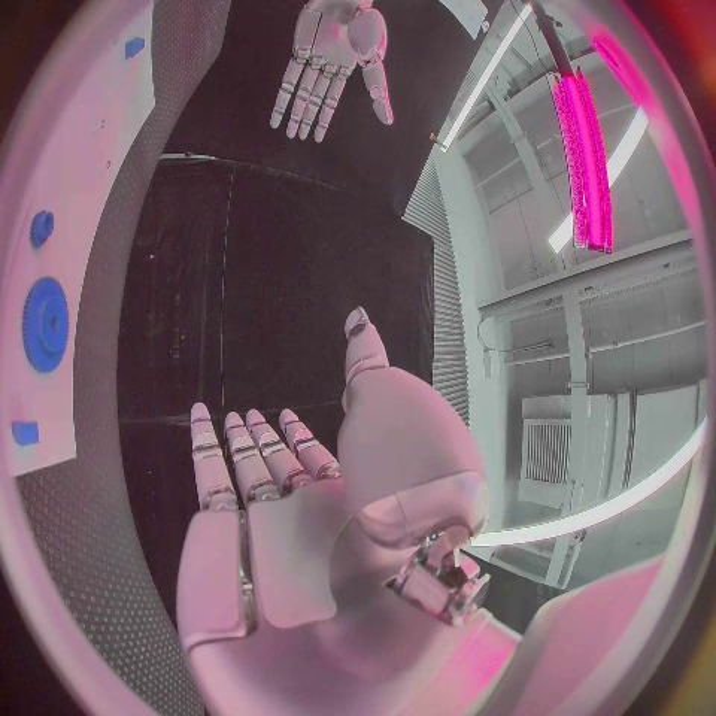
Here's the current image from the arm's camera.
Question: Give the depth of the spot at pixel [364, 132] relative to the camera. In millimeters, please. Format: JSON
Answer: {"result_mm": 735}

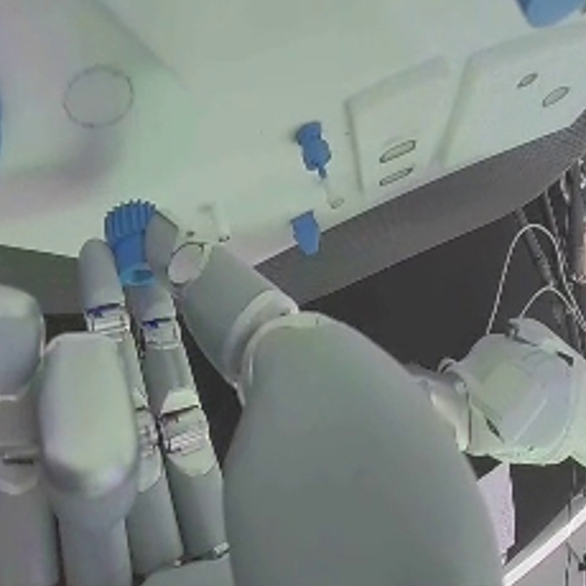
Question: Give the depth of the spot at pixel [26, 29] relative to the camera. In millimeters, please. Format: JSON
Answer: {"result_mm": 62}

